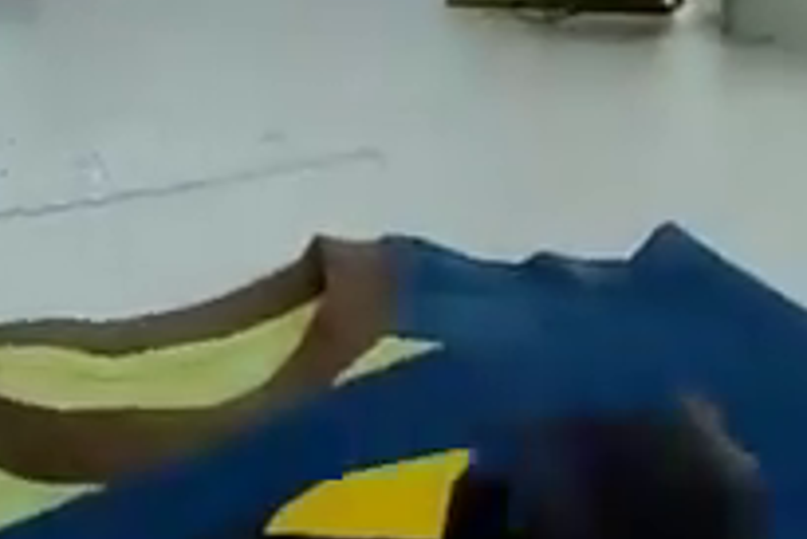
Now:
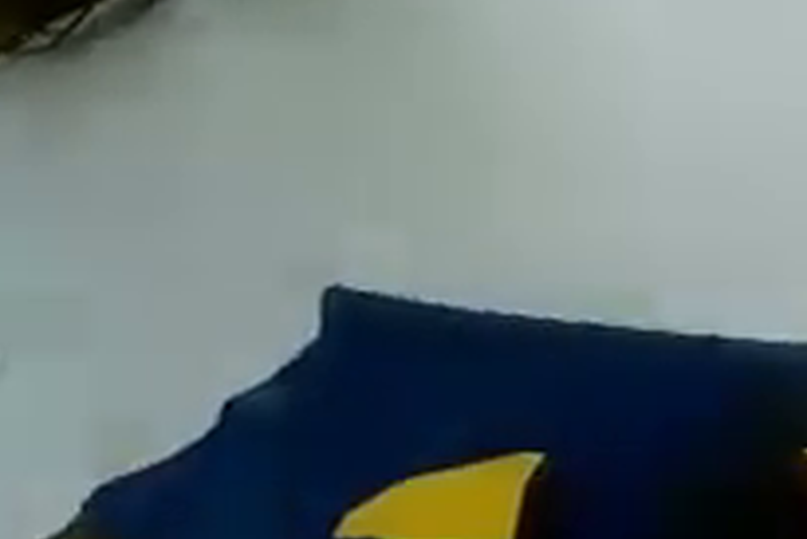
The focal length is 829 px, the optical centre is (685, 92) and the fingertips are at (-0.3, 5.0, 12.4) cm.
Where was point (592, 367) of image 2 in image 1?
out of view
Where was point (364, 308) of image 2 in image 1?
[685, 249]
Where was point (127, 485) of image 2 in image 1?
[427, 249]
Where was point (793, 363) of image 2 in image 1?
out of view
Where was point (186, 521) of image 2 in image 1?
[460, 293]
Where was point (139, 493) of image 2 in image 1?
[434, 258]
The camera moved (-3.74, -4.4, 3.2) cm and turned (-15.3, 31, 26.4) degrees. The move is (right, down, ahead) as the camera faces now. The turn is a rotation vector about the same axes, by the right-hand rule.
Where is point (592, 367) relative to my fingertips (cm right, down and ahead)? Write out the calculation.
In image 1: out of view, so can't triangulate
Depth ~ 17.0 cm
Right of the camera ~ -2.0 cm
Down from the camera ~ 5.9 cm
From the fingertips = (right, down, depth) - fingertips = (-2.0, 5.9, 17.0) - (-0.3, 5.0, 12.4) = (-1.7, 0.9, 4.6) cm
Between the fingers? no
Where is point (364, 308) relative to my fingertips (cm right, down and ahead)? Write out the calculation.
In image 1: (685, 249)
Lens distortion: too large to triangulate
Depth ~ 18.8 cm
Right of the camera ~ -7.9 cm
Down from the camera ~ 5.3 cm
From the fingertips = (right, down, depth) - fingertips = (-7.9, 5.3, 18.8) - (-0.3, 5.0, 12.4) = (-7.6, 0.3, 6.4) cm
Between the fingers? no
